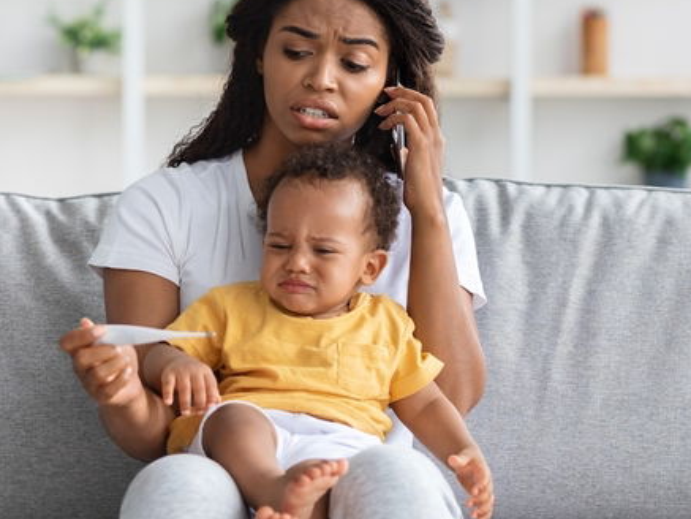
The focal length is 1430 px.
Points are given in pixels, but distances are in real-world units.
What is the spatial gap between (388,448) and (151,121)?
3.50 meters

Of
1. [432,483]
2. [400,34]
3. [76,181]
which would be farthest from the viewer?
[76,181]

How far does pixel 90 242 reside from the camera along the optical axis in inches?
74.4

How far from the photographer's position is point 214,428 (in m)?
1.49

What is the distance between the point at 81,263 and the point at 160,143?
298cm

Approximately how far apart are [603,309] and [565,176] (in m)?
3.07

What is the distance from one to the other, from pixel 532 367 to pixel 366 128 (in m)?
0.38

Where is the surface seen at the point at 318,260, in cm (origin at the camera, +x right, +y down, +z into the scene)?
(-3, 0, 160)

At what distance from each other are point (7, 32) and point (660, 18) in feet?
7.25

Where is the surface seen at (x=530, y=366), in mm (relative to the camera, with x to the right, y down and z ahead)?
(238, 137, 1841)

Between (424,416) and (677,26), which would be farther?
(677,26)

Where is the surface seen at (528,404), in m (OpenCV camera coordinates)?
(0.23, 0.18, 1.83)

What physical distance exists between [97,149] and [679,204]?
123 inches

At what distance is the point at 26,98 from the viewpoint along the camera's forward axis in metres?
4.77

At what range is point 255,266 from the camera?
1.75 meters

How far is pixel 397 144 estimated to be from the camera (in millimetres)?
1864

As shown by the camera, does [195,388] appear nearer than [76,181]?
Yes

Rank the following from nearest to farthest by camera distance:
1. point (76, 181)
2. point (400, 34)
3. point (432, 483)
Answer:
point (432, 483), point (400, 34), point (76, 181)

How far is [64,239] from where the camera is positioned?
1.89 metres

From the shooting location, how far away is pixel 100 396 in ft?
4.67

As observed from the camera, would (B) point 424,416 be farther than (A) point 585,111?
No

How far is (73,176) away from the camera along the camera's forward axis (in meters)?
4.78

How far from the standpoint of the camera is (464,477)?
4.95 feet
